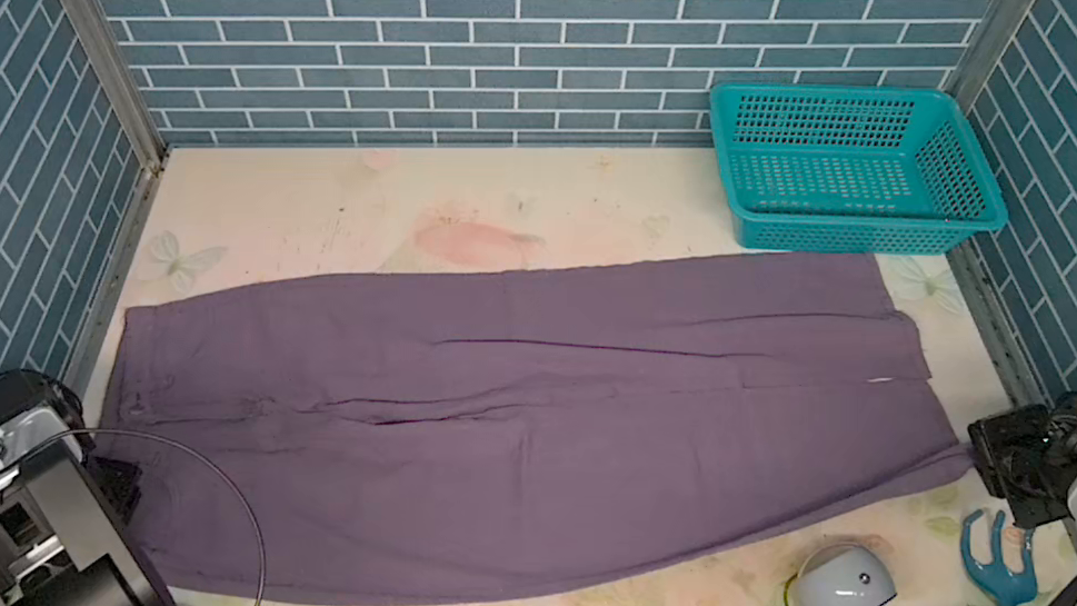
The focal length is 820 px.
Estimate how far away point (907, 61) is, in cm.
114.9
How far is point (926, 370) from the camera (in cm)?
99.7
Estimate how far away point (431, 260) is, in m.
1.103
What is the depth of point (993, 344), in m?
1.050
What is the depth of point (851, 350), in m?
1.011
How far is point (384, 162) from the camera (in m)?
1.229
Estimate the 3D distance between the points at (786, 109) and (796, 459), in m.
0.516
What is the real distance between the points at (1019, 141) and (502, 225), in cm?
69.2
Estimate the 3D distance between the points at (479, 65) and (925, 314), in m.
0.674
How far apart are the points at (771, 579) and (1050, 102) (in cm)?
67.2
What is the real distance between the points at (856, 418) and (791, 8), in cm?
53.1
